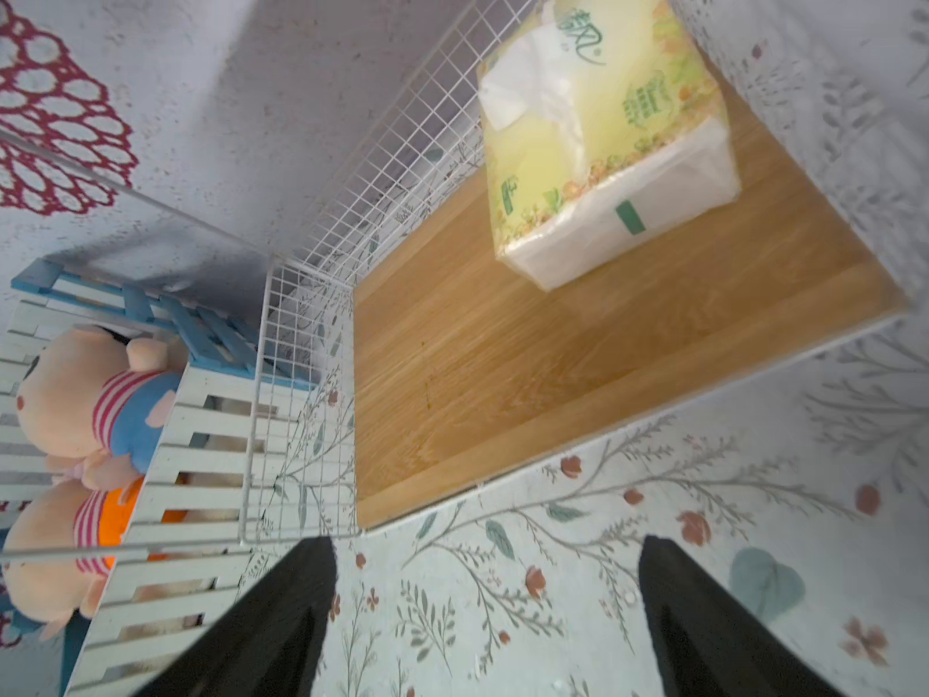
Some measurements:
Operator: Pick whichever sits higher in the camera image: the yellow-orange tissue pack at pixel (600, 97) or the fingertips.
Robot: the yellow-orange tissue pack at pixel (600, 97)
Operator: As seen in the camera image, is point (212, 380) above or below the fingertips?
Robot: above
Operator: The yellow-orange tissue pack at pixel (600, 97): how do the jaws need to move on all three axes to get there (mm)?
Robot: 43 millimetres right; 99 millimetres up; 112 millimetres forward
